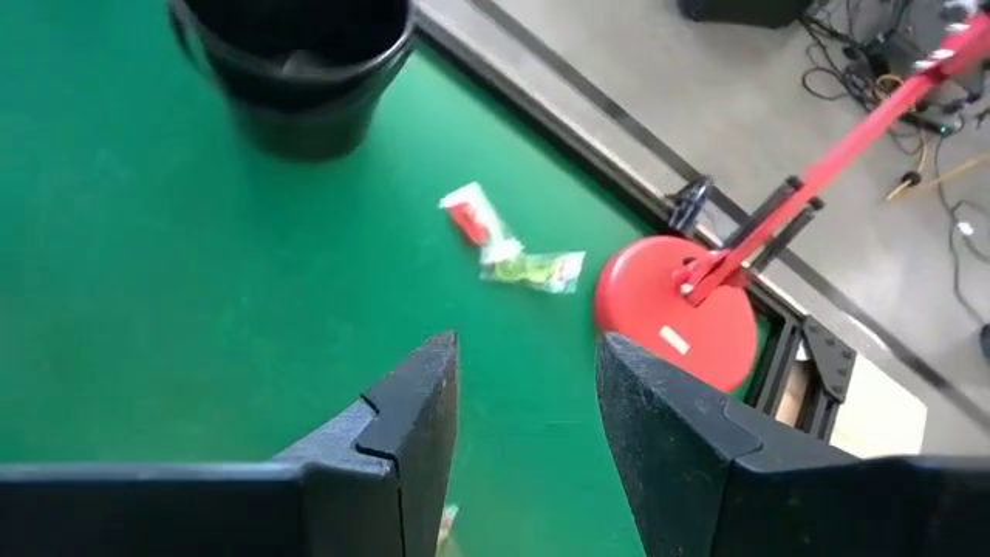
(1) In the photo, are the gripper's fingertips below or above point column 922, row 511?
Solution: Above.
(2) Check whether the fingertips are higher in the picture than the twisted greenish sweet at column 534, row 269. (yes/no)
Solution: No.
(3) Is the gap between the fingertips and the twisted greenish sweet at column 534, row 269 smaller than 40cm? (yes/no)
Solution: Yes.
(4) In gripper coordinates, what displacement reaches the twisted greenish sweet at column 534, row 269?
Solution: Right: 2.2cm, down: 8.4cm, forward: 28.9cm.
